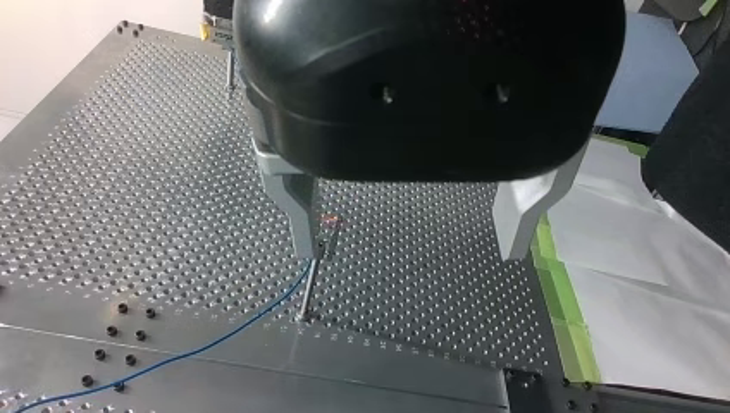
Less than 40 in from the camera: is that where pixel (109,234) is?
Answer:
yep
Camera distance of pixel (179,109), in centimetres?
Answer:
87.6 cm.
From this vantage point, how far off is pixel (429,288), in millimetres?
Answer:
The depth is 711 mm.
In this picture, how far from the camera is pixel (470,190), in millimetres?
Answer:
Estimated at 897 mm.
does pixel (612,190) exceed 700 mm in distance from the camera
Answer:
yep
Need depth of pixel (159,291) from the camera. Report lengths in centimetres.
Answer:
Close to 61.0 cm.
